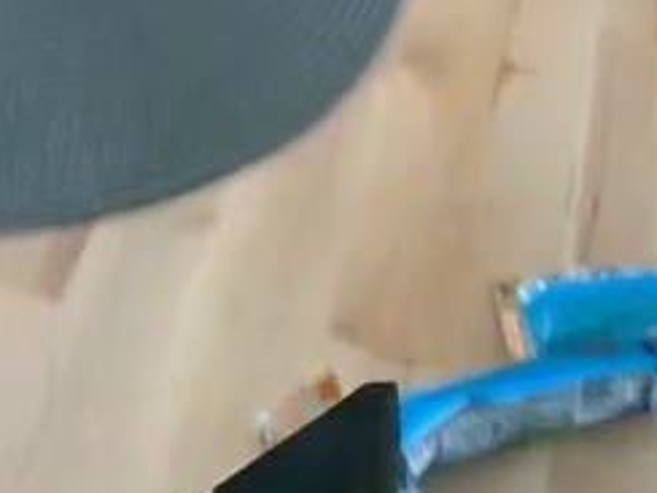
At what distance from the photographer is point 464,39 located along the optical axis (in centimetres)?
40.3

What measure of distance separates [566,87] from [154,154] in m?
0.190

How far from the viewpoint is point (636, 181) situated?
38.1 cm

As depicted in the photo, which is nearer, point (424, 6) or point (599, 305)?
point (599, 305)

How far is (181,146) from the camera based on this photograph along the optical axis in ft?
1.129

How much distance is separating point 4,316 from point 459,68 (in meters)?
0.213

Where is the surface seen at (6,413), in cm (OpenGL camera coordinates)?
(-9.7, -5.2, -28.8)

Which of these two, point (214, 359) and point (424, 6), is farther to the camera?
point (424, 6)

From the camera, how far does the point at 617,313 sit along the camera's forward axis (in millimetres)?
319

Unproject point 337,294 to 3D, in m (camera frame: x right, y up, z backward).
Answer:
(0.005, -0.018, -0.327)

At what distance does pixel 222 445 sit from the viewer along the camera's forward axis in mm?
293

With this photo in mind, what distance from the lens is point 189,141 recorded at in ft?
1.136

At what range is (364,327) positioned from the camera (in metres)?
0.323

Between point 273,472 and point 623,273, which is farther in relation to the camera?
point 623,273

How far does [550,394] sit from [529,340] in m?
0.033

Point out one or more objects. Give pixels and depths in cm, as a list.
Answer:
- blue bars [647,303]: 32.2 cm

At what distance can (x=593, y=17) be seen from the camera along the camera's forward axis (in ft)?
1.404

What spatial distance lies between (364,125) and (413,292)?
7.8 centimetres
